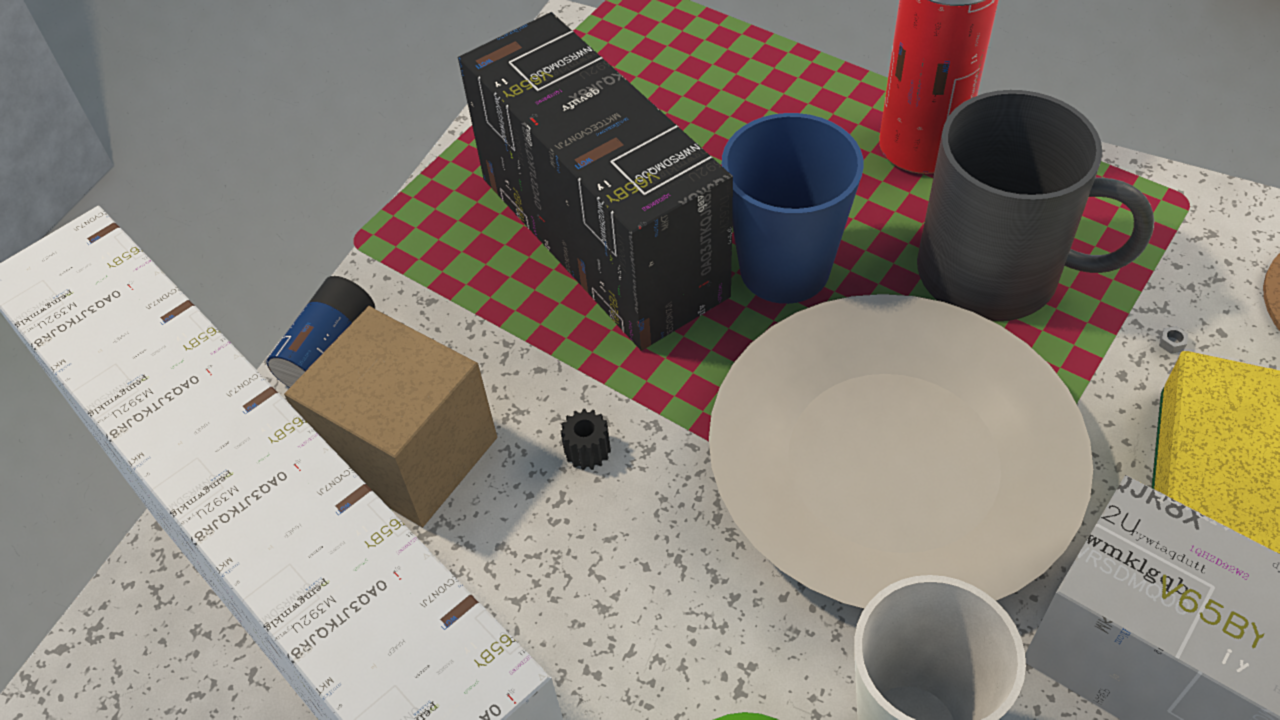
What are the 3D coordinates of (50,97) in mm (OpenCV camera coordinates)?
(-948, -422, 1982)

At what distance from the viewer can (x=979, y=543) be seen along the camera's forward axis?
1.977 feet

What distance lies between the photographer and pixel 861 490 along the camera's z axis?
628 millimetres

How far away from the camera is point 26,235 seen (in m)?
2.03

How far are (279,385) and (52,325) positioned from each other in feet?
0.74

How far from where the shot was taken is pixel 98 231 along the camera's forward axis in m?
0.49

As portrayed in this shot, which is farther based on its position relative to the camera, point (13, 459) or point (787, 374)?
point (13, 459)

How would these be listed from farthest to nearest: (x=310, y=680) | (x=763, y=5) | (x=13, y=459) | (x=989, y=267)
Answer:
(x=763, y=5) → (x=13, y=459) → (x=989, y=267) → (x=310, y=680)

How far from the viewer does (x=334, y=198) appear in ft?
6.85

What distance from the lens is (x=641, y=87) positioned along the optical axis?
0.82 m

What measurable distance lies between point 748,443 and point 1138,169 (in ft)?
1.05

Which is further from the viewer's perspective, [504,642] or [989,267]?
[989,267]

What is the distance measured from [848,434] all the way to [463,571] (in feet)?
0.69

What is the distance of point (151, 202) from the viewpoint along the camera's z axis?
6.897 ft

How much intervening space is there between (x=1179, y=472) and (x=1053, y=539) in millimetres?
68

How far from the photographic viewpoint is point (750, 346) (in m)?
0.66

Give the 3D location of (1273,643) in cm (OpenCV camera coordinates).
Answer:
(25.6, 11.4, 49.7)
